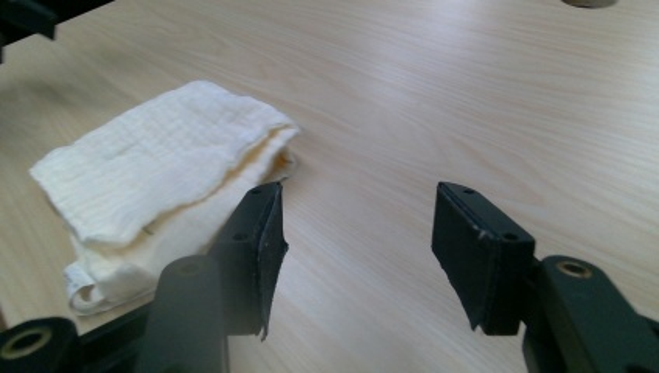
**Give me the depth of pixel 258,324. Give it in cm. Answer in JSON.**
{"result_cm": 7.6}

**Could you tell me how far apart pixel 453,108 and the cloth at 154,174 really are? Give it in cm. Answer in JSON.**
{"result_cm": 21.3}

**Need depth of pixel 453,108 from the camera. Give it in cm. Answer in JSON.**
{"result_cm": 24.9}

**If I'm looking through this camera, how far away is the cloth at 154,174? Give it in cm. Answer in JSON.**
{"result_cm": 21.6}

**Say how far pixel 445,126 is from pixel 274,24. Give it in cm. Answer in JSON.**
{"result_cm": 24.5}

